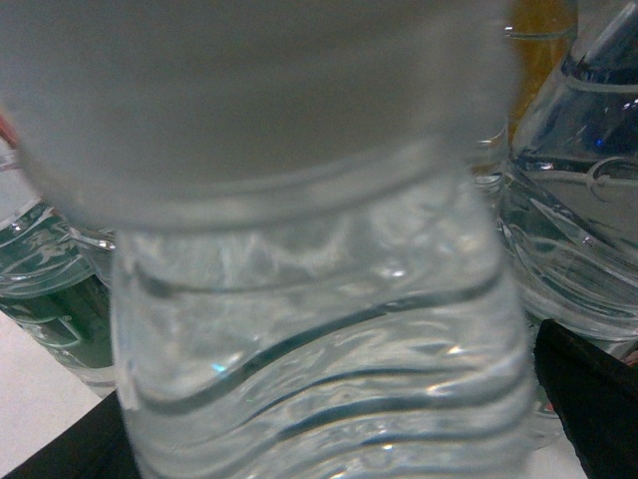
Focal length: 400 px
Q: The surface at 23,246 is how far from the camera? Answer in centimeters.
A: 12.2
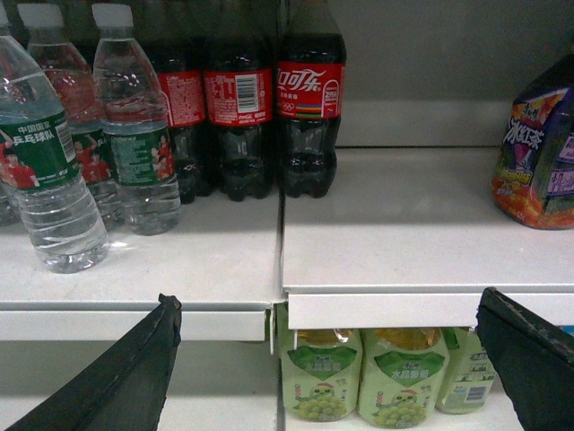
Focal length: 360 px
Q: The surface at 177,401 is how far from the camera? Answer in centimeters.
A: 50.0
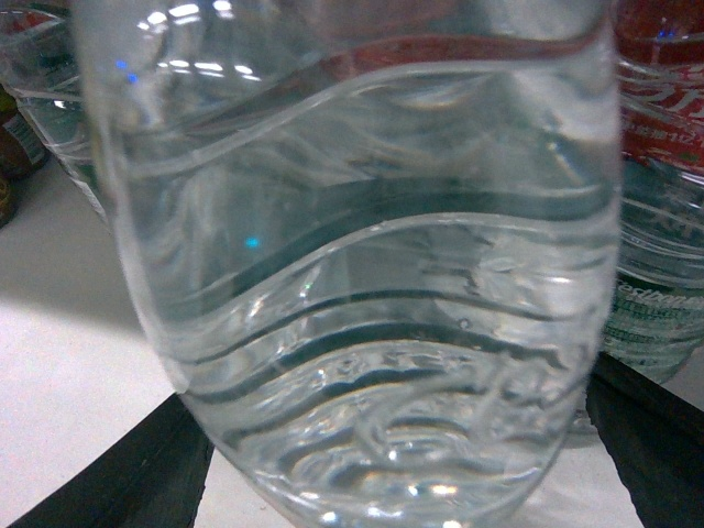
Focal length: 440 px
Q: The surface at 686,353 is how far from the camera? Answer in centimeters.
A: 12.0
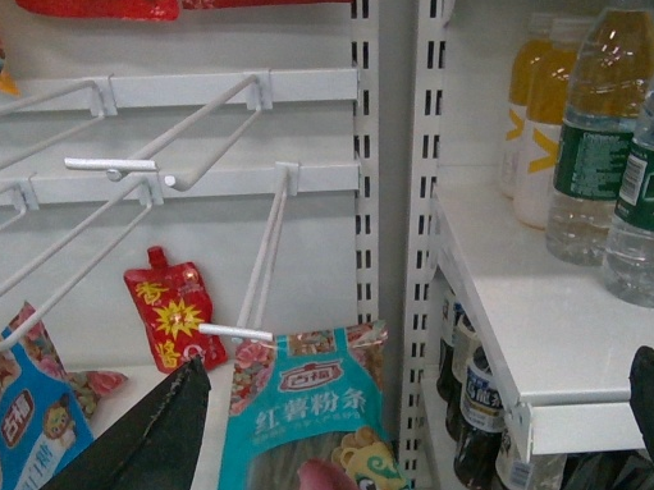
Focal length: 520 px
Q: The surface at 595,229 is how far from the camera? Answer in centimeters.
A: 39.7
